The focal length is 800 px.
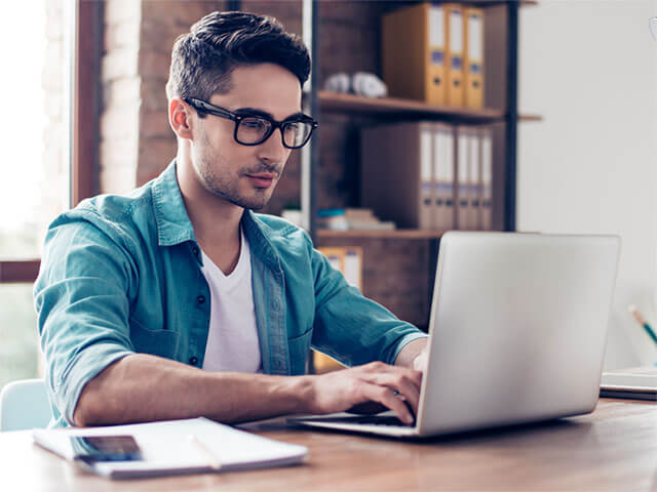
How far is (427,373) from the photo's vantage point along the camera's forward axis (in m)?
0.90

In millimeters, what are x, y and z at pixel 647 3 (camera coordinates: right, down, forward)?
(1540, -1173, 3875)

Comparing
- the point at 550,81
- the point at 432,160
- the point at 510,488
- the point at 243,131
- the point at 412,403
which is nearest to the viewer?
the point at 510,488

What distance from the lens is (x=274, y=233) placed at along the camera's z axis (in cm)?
164

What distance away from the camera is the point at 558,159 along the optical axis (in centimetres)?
384

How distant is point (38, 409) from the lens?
1423 millimetres

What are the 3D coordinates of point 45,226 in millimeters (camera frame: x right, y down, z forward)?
(-972, -69, 2756)

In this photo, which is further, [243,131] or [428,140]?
[428,140]

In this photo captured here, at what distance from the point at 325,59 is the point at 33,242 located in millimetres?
1397

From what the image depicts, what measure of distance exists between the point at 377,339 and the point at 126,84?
1.64 meters

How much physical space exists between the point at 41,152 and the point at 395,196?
1.33 m

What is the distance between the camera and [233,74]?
1447 millimetres

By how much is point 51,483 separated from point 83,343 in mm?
332

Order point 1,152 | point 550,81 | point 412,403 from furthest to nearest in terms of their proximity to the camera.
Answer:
point 550,81 → point 1,152 → point 412,403

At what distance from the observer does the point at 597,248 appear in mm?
1082

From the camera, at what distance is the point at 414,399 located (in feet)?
3.23

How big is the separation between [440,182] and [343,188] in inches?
17.6

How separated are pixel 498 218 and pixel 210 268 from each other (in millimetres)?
2220

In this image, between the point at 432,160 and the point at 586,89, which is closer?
the point at 432,160

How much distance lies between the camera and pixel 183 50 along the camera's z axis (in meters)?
1.53

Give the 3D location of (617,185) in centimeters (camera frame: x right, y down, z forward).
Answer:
(141, -30, 390)

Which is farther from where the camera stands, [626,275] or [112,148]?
[626,275]

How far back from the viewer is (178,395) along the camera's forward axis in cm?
102
